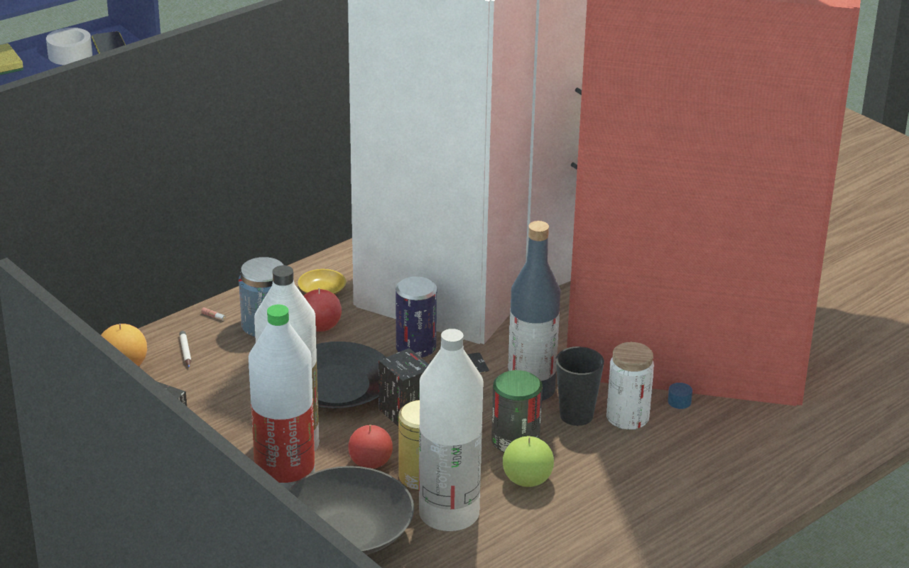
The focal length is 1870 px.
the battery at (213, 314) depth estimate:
3.11 m
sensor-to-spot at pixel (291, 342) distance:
2.60 m
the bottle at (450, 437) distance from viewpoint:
2.58 m
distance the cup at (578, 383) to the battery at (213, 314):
0.66 m
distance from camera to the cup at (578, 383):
2.83 m
